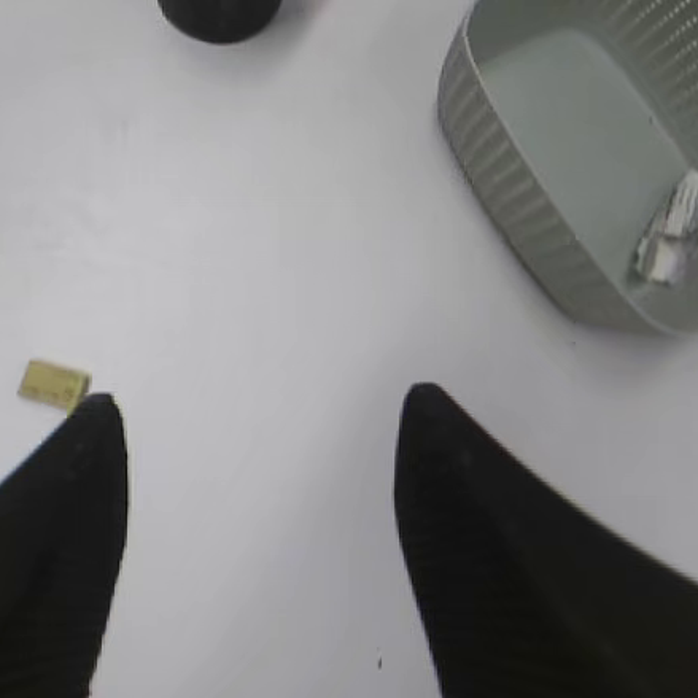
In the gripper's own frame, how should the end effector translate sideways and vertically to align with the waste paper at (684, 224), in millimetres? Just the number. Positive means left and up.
-246, -81
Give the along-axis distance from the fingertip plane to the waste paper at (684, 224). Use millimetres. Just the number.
320
